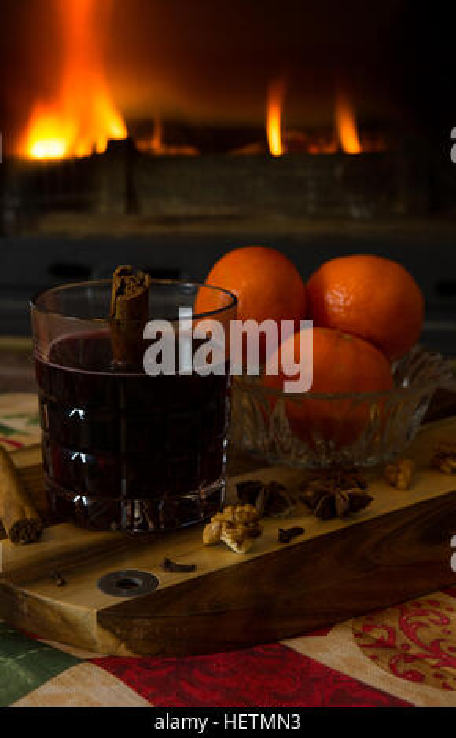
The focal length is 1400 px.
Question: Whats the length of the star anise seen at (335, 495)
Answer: 2.8 centimetres

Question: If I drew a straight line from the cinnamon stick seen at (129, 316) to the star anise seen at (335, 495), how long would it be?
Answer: 11.4 centimetres

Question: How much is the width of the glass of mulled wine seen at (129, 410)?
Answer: 7.7 centimetres

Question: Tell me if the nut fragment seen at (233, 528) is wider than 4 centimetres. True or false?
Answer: false

